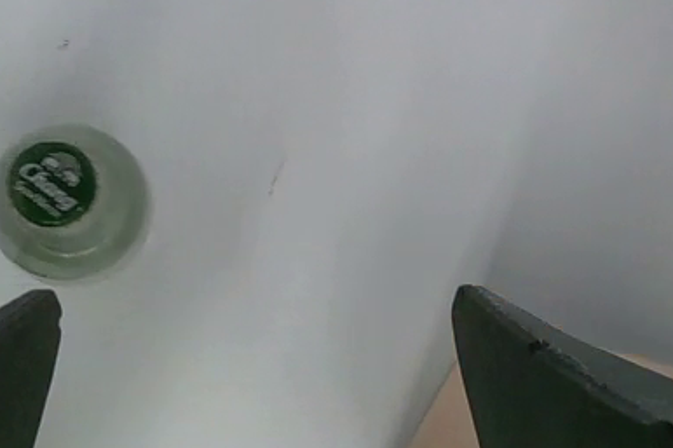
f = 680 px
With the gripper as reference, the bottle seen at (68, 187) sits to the left.
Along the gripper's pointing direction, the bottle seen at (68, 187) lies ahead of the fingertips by 6.0 cm.
